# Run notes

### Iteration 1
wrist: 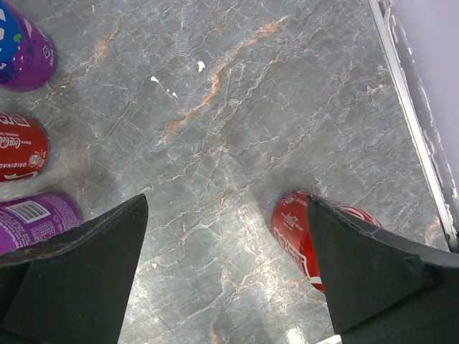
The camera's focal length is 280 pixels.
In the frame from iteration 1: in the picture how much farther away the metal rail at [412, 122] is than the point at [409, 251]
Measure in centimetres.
22.2
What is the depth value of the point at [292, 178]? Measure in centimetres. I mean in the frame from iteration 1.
29.2

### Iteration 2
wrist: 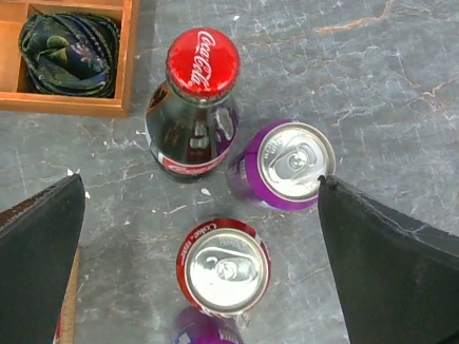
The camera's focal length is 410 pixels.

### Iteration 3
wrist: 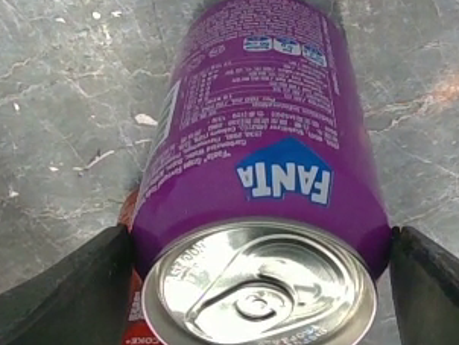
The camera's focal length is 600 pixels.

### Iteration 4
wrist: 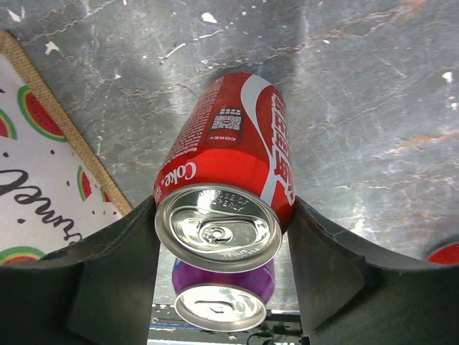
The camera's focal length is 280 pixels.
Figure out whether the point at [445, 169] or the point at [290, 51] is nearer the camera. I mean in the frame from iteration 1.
point at [290, 51]

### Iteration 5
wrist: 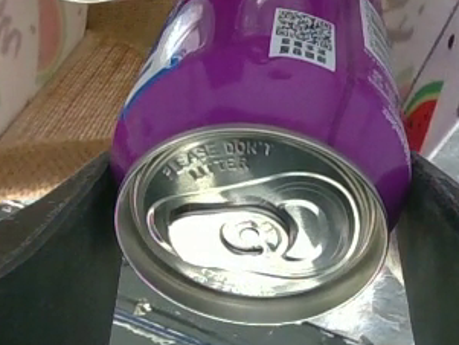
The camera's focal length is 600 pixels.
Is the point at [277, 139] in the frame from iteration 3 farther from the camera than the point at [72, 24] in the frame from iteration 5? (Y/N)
N

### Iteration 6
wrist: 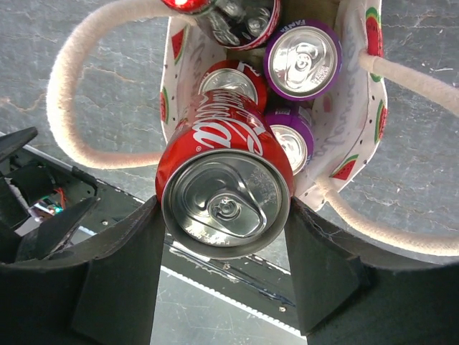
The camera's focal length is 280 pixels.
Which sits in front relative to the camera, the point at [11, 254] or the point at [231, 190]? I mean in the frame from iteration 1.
point at [11, 254]
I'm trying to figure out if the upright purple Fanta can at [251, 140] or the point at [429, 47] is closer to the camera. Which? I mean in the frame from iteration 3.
upright purple Fanta can at [251, 140]
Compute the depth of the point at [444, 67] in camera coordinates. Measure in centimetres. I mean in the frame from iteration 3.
22.0
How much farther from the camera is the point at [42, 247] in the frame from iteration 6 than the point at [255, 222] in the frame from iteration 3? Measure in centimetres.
12.0
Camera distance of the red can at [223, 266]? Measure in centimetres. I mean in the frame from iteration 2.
27.0
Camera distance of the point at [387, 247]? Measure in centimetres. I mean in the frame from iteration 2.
9.7
